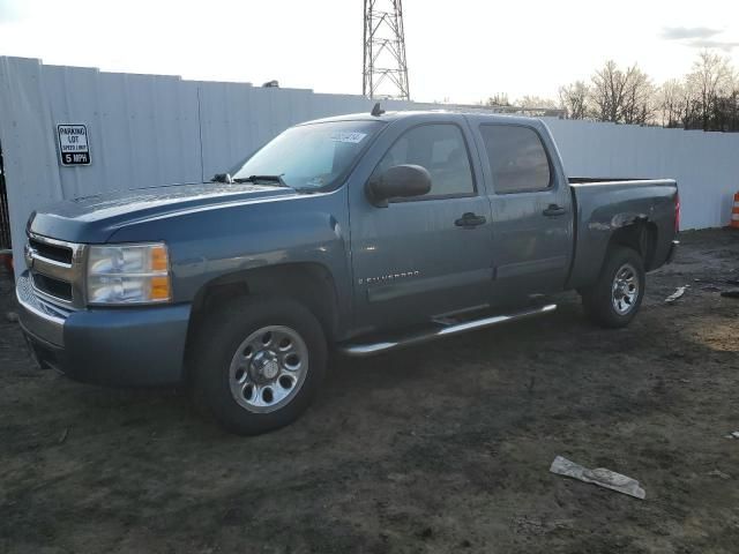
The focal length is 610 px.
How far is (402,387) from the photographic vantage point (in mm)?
4496

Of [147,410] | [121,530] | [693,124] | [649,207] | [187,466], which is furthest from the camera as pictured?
[693,124]

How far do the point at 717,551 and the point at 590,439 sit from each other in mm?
1081

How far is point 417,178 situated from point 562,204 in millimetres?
1883

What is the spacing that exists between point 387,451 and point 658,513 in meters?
1.40

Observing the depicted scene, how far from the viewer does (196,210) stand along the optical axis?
3.33 m

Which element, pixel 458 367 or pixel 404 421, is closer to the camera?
pixel 404 421

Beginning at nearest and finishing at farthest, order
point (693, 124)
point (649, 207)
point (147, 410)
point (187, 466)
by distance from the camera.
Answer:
point (187, 466) < point (147, 410) < point (649, 207) < point (693, 124)

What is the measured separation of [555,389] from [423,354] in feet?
3.99

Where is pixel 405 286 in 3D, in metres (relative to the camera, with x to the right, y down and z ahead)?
(0.25, 0.07, 4.16)

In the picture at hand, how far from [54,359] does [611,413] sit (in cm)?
339

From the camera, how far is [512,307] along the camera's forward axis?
5145 millimetres

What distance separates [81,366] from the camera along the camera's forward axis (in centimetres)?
314

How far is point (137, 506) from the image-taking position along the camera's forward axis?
2.95m

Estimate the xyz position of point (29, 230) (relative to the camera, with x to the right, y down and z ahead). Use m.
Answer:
(-2.13, -0.29, 3.82)

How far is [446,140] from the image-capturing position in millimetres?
4543

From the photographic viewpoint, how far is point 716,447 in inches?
138

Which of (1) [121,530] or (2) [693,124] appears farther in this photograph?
(2) [693,124]

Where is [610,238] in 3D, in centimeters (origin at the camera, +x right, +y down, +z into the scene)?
(225, -36, 572)

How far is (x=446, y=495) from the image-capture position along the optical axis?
2.99m

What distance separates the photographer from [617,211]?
5.66m

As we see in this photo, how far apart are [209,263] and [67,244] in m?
0.76
